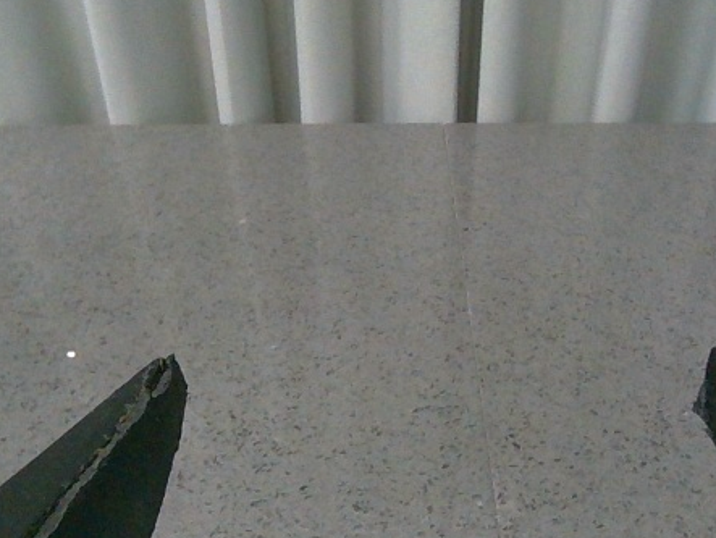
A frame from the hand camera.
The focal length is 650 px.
### Answer this for the image: the surface at <261, 533> closer to the camera than the surface at <511, 15>?
Yes

### Distance of the surface at <319, 4> from the lens, in inches? Digits only.
22.7

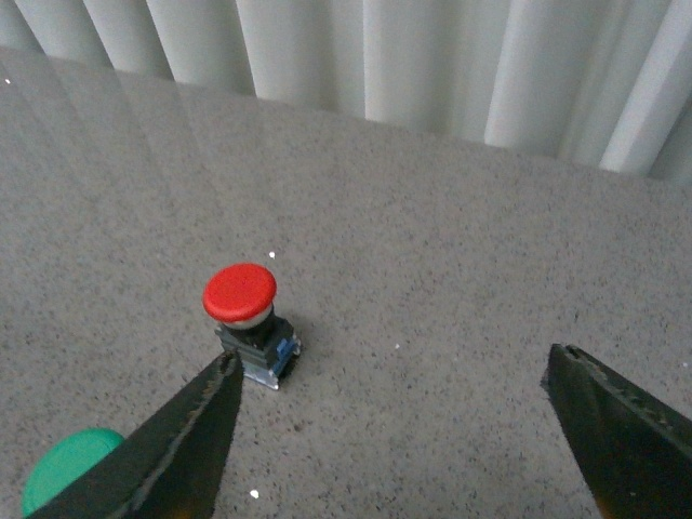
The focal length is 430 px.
### Answer this for the image: the surface at <193, 359> closer to the camera than the surface at <8, 239>?
Yes

### Distance of the surface at <236, 79> from the lens, in inches? Digits only.
22.4

